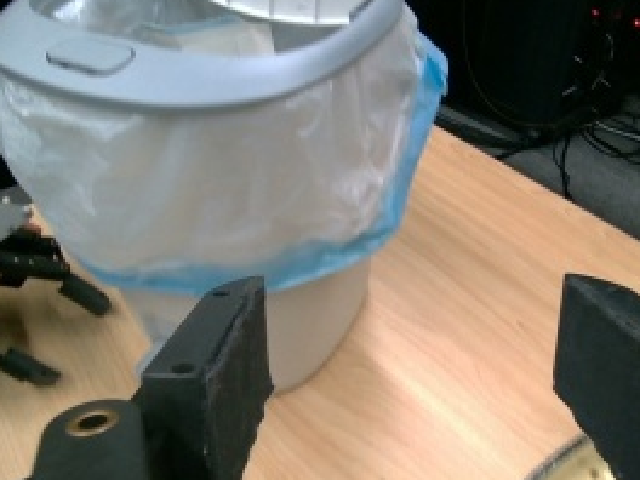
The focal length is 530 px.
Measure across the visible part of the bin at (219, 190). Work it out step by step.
True size ≈ 20.5 cm
Opposite edges: (23, 187), (408, 187)
Size in pixels = 408 - 23 = 385 px
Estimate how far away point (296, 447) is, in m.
0.367
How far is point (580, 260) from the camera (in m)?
0.510
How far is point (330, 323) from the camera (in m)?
0.386
